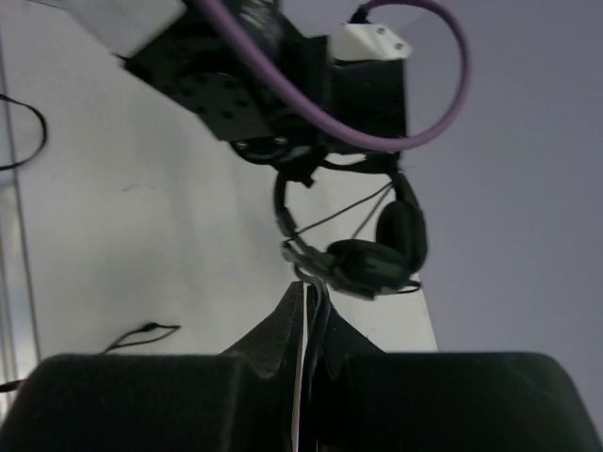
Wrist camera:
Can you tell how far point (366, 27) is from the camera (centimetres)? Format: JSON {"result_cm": 29.5}
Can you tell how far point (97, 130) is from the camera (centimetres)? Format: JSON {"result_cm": 49.0}
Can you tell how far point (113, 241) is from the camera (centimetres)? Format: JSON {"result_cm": 47.1}
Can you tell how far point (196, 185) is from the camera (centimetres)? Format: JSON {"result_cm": 55.8}
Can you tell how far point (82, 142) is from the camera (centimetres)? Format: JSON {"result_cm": 47.5}
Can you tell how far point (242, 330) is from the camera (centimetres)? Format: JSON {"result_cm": 54.9}
